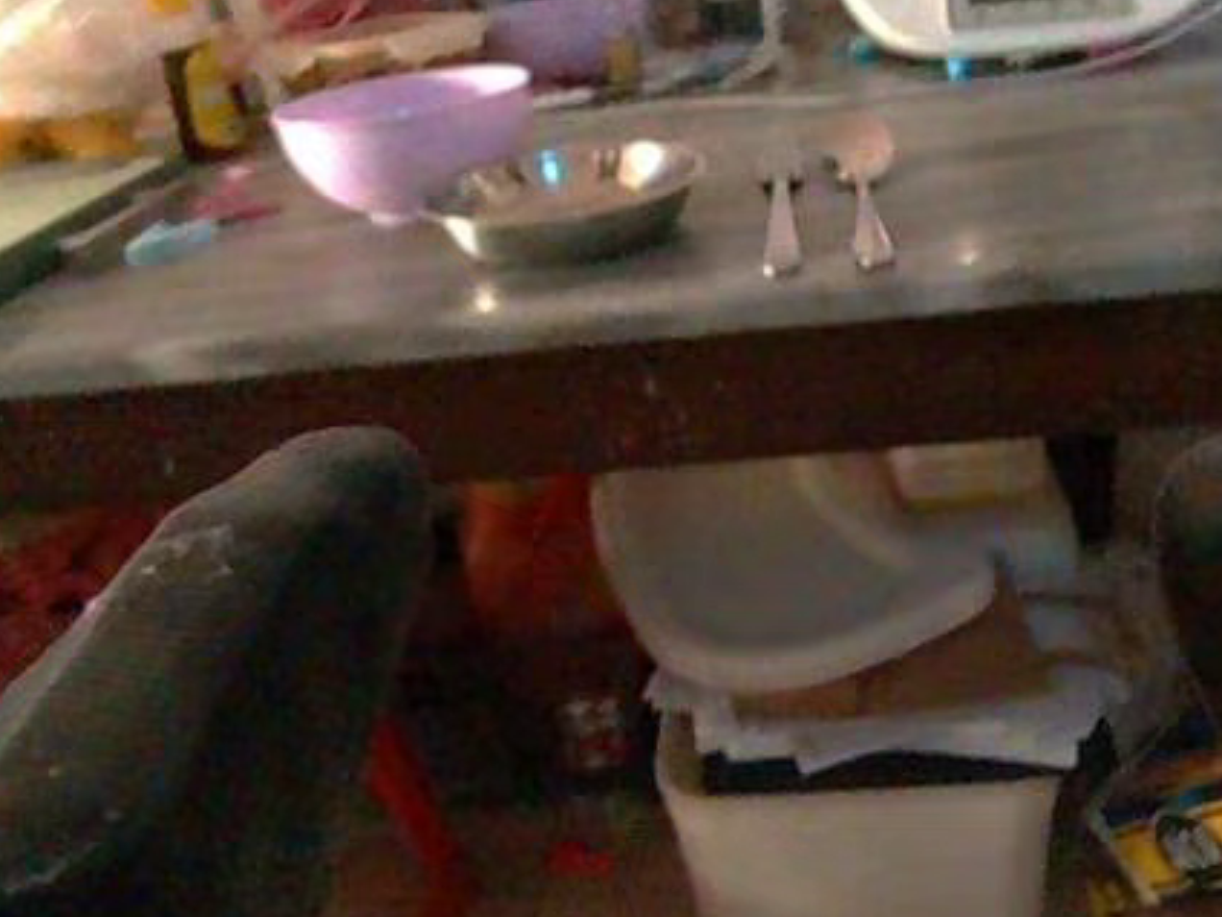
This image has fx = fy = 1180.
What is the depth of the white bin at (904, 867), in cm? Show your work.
Physical size ≈ 30.6 cm
Edges: (678, 832), (1042, 889)
Size in pixels = sqrt((1042 - 678)^2 + (889 - 832)^2) = 368 px
Depth = focal length * physical size / size in pixels = 1180 * 30.6 / 368 = 98.1 cm
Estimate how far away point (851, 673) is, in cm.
92.5
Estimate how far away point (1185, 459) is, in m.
0.100
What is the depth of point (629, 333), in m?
0.470
